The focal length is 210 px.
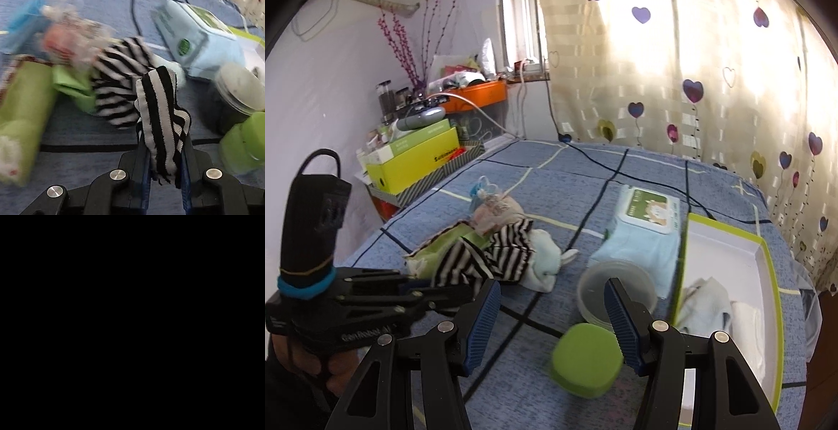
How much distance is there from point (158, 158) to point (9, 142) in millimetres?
104

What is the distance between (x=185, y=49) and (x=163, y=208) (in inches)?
7.78

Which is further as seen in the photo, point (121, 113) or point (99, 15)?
point (99, 15)

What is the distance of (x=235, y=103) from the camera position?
189 mm

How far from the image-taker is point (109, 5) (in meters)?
0.336

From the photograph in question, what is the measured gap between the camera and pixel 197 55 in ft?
0.787

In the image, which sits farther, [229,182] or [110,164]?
[110,164]

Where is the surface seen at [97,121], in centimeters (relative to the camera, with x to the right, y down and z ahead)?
(-3.4, 1.4, 19.6)

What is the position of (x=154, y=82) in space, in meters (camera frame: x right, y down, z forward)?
(0.011, -0.013, 0.103)

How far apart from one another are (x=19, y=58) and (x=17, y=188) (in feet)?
0.373

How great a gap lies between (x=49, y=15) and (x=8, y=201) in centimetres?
16.6

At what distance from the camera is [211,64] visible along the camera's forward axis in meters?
0.241

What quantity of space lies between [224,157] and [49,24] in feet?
0.740

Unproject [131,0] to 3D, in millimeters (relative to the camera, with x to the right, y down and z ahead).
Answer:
(-7, -209, 363)

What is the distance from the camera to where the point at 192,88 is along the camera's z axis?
0.263m

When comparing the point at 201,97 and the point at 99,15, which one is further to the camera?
the point at 99,15

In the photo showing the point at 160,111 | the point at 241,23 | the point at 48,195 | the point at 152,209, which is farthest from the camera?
the point at 241,23

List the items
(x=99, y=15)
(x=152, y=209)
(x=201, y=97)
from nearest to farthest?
(x=152, y=209) < (x=201, y=97) < (x=99, y=15)

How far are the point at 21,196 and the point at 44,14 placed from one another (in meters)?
0.160

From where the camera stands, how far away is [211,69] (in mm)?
244

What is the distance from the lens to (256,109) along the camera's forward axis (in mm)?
183

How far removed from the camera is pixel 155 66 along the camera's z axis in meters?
0.186

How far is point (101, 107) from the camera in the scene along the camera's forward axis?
0.577ft
